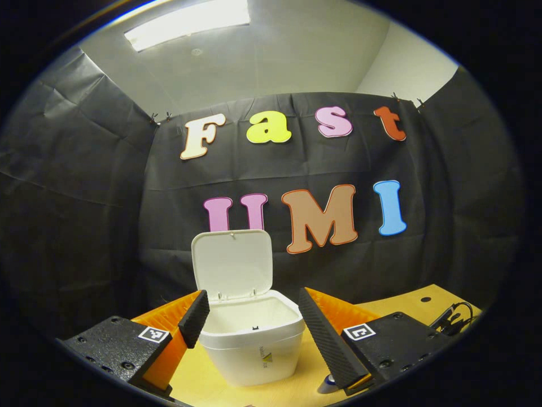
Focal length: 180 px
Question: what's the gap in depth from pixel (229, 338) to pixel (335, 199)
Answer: 532 mm.

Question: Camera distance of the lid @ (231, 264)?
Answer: 392 mm.

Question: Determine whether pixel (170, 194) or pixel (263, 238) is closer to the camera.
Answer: Pixel (263, 238).

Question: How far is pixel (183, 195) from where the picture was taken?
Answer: 828 mm.

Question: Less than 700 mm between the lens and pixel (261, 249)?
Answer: Yes.

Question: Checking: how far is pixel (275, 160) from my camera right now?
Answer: 822 mm.

